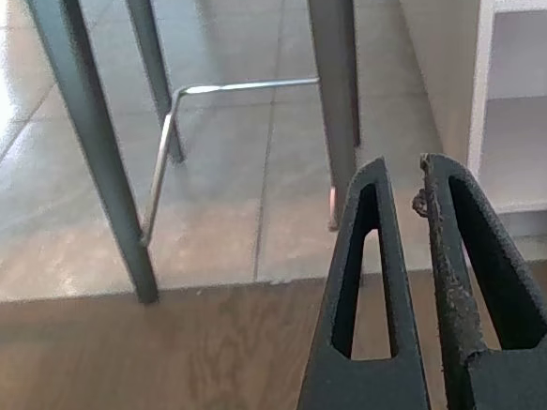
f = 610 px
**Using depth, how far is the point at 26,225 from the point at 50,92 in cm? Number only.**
55

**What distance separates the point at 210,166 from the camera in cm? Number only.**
134

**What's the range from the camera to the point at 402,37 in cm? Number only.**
174

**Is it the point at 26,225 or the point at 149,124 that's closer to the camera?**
point at 26,225

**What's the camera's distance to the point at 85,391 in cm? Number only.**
95

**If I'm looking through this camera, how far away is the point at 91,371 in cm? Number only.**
97

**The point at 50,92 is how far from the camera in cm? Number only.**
169

